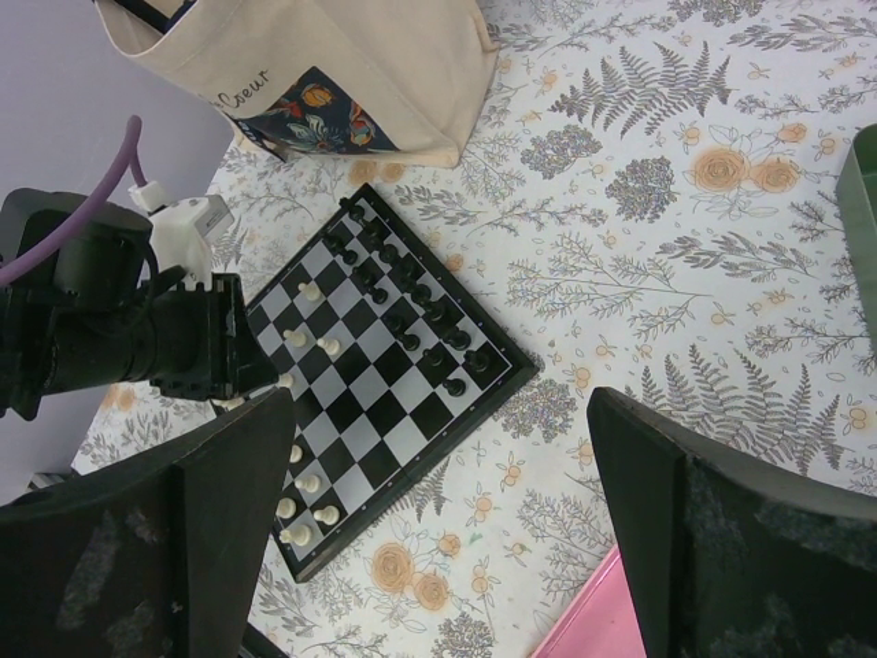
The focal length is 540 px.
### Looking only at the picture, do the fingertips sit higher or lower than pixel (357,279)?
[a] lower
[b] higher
[a] lower

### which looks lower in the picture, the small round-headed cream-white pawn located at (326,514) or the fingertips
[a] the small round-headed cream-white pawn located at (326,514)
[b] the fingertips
[a] the small round-headed cream-white pawn located at (326,514)

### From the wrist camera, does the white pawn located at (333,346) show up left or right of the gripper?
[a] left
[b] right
[a] left

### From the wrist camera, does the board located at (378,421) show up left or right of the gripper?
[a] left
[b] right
[a] left

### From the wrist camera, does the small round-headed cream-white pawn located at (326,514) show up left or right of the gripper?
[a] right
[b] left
[b] left

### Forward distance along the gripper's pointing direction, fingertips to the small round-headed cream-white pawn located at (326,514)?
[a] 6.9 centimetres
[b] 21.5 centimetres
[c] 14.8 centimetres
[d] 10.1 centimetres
[d] 10.1 centimetres

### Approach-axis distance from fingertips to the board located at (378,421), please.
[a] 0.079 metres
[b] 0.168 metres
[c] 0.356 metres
[b] 0.168 metres

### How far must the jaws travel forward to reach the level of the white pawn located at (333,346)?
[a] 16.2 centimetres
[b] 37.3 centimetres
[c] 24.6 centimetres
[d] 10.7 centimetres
[c] 24.6 centimetres

